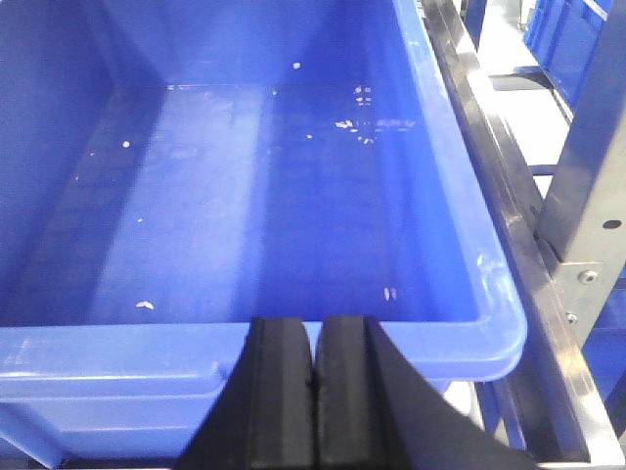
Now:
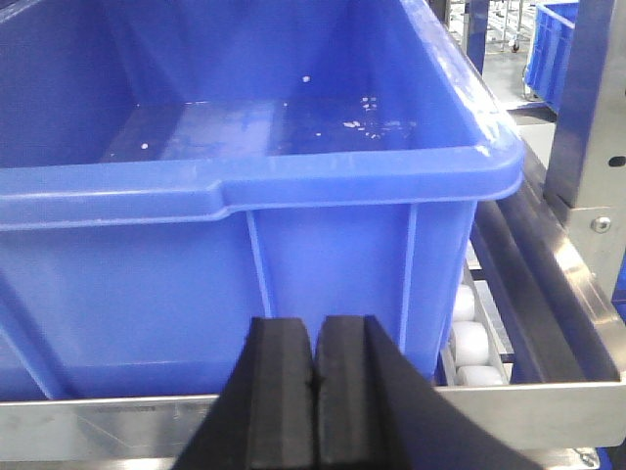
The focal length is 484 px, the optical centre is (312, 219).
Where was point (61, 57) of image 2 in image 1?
[31, 61]
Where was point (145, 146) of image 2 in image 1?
[126, 144]
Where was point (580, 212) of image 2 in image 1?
[569, 267]
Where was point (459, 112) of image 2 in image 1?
[462, 257]
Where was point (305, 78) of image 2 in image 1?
[296, 65]
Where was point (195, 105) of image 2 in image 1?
[178, 89]
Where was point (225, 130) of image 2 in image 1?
[211, 126]
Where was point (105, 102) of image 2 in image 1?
[81, 95]
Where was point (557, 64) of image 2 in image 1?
[558, 28]
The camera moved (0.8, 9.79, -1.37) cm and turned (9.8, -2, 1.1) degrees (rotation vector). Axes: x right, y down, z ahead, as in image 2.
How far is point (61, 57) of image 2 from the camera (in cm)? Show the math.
In image 1: (31, 61)
Lens distortion: small
Without the rotation = (31, 61) rotated by (-9.8, 2, -1.1) degrees = (61, 156)
Shift in y = 156 - 57 = 99 px
Pixels from centre = 156 - 219 = -63 px
Depth = (focal length * move down - pixels from centre * move ahead) / shift = (484 * 9.79 - (-63) * (-1.37)) / 99 = (4738.36 - 86.31) / 99 = 4652.05 / 99 = 47.0 cm
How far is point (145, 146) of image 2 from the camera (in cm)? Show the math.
In image 1: (126, 144)
Lens distortion: small
Without the rotation = (126, 144) rotated by (-9.8, 2, -1.1) degrees = (147, 231)
Shift in y = 231 - 146 = 85 px
Pixels from centre = 231 - 219 = 12 px
Depth = (focal length * move down - pixels from centre * move ahead) / shift = (484 * 9.79 - 12 * (-1.37)) / 85 = (4738.36 - (-16.44)) / 85 = 4754.8 / 85 = 55.9 cm
